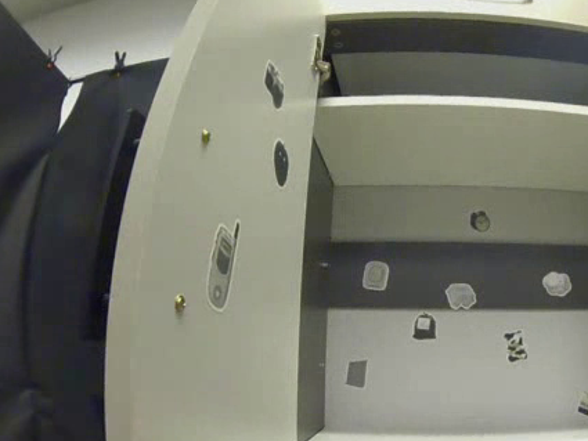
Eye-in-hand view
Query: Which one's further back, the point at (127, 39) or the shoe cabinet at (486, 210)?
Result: the point at (127, 39)
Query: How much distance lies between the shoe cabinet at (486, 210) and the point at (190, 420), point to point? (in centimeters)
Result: approximately 65.8 centimeters
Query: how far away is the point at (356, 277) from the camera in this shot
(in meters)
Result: approximately 0.736 meters
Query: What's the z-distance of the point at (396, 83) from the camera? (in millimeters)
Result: approximately 753 millimeters
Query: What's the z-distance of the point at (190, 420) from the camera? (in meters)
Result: approximately 0.201 meters
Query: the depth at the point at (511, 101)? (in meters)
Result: approximately 0.503 meters
